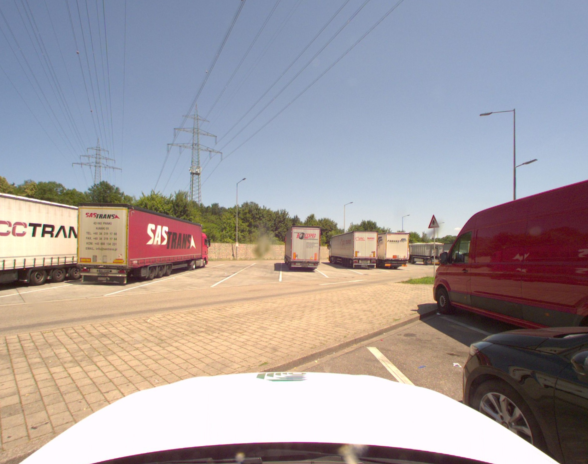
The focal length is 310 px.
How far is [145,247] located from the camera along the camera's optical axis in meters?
16.6

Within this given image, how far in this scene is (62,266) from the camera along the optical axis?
15.4 m

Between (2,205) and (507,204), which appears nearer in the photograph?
(507,204)

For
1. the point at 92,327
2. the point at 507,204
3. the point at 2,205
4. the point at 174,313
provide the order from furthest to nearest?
the point at 2,205 > the point at 174,313 > the point at 507,204 > the point at 92,327

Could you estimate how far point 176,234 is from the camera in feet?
69.9

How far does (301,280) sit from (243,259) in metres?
30.1

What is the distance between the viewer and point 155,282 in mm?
16511

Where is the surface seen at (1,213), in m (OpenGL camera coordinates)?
(-12.05, 0.77, -11.97)

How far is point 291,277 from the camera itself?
21429 mm

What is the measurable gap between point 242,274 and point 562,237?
20.1m

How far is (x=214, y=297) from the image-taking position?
11.0m

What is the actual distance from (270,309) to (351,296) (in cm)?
364

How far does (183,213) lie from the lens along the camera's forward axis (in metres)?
45.2

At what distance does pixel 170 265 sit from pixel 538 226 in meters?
20.0

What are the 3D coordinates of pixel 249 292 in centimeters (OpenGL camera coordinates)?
(-192, -251, -1243)

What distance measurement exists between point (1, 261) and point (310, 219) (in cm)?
6069

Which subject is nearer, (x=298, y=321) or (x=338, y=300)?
(x=298, y=321)

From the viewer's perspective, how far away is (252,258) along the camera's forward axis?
5018 centimetres

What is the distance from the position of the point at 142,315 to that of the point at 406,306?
7198 millimetres

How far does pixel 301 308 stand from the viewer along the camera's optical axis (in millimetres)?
8130

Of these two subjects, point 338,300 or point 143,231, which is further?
point 143,231

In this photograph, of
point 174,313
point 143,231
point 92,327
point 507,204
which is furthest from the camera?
point 143,231

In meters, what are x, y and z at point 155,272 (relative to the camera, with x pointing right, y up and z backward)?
(-8.52, -2.46, -18.12)
